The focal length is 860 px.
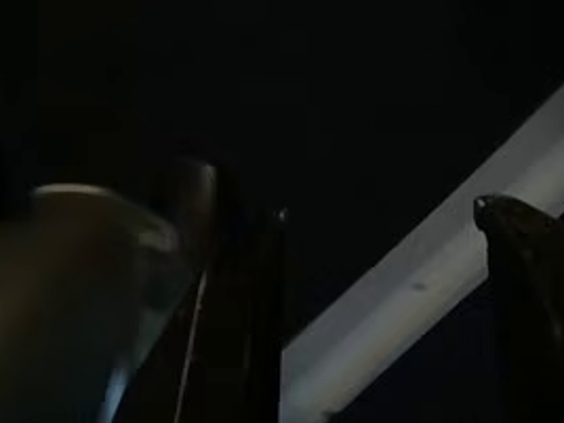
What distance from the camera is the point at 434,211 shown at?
611mm

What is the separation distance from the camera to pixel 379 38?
0.599 m

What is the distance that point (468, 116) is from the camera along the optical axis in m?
0.604

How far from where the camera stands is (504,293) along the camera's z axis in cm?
10.0

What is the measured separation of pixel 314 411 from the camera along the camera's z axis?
0.633m

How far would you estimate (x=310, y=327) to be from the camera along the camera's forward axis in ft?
2.051

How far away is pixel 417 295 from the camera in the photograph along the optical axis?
609mm

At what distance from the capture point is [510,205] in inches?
4.28
